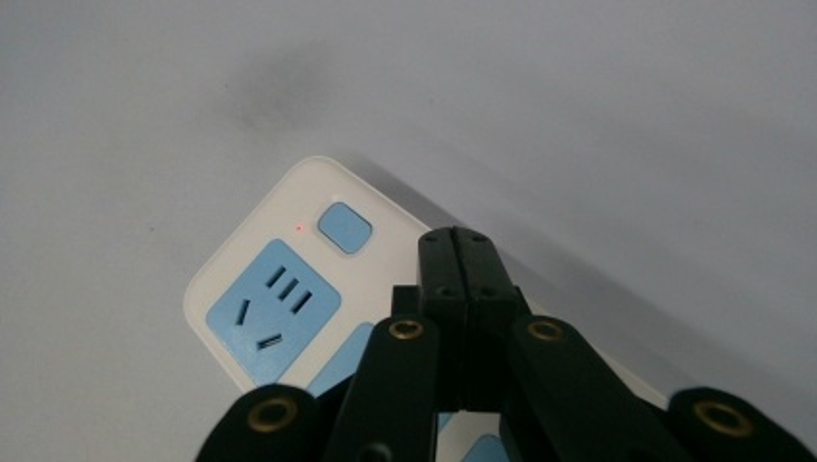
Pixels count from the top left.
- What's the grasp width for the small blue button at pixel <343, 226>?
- around 1.1 centimetres
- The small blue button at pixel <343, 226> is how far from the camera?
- around 12.8 centimetres
